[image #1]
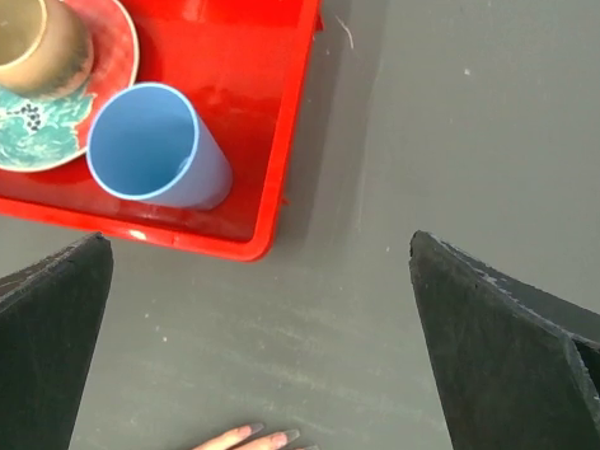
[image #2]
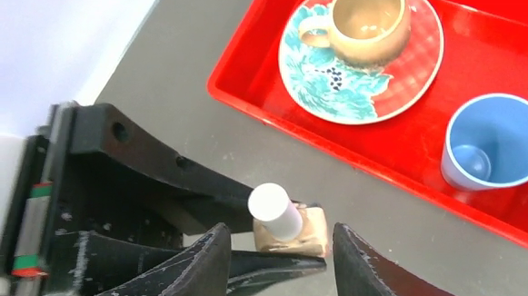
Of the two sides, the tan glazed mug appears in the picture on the right.
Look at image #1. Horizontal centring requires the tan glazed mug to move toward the right.
